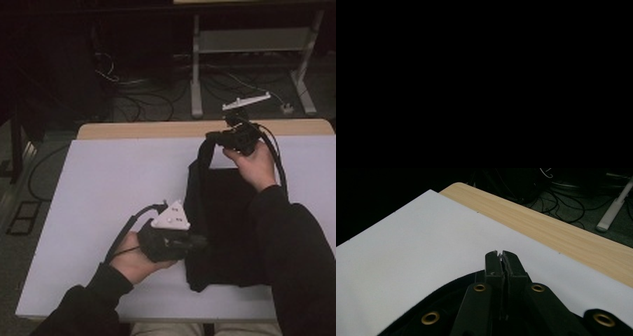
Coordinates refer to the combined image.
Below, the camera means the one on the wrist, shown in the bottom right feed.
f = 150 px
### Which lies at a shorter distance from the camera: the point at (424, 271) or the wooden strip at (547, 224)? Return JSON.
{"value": "point at (424, 271)"}

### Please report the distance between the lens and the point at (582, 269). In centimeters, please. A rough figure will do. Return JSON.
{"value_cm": 24}

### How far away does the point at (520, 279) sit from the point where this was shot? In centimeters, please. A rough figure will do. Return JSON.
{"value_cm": 8}

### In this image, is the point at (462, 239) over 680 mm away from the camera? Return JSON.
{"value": false}

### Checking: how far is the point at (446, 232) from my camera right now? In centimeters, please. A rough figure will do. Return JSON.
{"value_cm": 33}

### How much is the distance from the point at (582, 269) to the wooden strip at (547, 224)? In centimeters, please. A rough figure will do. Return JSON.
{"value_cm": 13}

